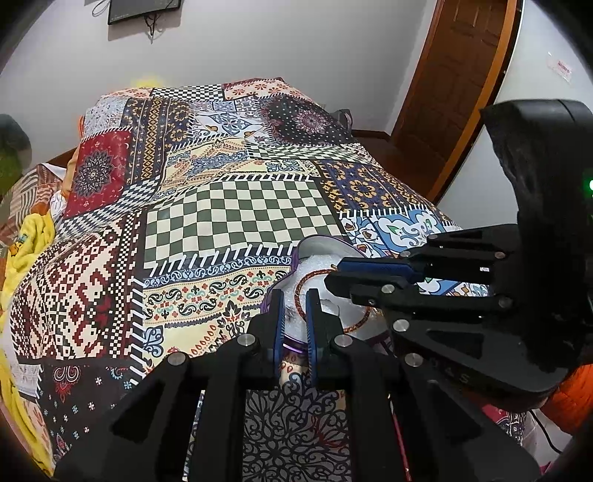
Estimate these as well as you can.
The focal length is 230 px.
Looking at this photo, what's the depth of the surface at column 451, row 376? Close to 6.0 cm.
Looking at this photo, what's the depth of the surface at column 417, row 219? Close to 28.5 cm.
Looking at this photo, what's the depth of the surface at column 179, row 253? Close to 18.2 cm.
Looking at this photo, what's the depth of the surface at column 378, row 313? Close to 15.4 cm.
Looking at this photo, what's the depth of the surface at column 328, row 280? Close to 14.4 cm.
